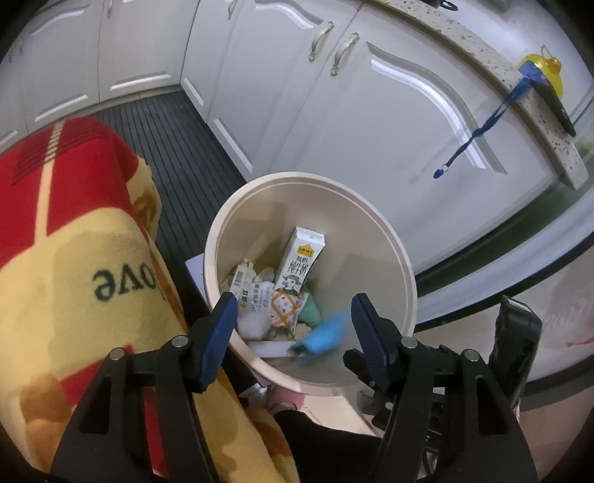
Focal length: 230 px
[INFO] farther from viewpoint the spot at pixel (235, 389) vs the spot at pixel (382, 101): the spot at pixel (235, 389)
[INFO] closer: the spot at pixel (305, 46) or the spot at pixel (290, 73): the spot at pixel (305, 46)
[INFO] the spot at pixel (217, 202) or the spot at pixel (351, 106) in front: the spot at pixel (351, 106)
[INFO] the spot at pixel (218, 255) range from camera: 22.2 cm
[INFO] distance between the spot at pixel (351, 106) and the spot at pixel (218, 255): 36.2 cm
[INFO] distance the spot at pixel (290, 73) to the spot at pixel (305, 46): 8.1 cm
